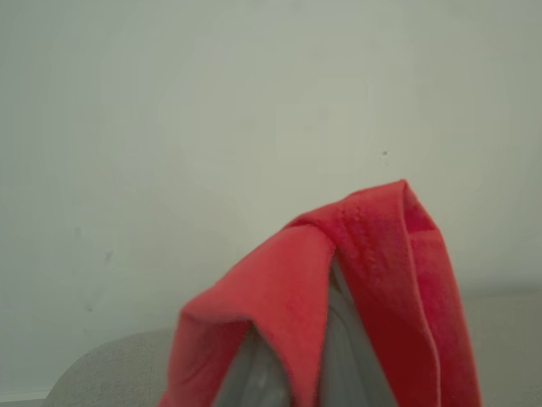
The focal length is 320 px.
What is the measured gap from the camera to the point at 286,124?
1.287 feet

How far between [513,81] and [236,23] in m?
0.359

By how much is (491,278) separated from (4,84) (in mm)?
774

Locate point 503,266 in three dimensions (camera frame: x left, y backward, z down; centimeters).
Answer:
(-45.4, -54.7, 12.0)

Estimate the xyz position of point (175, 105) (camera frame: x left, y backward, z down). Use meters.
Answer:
(0.101, -0.372, -0.106)

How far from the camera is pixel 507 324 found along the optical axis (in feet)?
1.135

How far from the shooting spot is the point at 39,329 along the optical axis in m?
0.482

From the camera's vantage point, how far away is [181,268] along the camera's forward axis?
46.5cm

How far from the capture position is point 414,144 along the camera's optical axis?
418 millimetres

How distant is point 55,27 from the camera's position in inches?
13.09

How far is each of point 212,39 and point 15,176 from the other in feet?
0.874

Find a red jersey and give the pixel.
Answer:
(381, 249)

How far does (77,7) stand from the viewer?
0.327m

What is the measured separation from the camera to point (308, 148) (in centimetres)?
40.8

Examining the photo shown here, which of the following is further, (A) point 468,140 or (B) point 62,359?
(B) point 62,359

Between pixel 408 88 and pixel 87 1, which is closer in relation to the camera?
pixel 87 1

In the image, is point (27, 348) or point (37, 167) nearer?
point (37, 167)

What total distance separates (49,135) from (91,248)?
144 millimetres
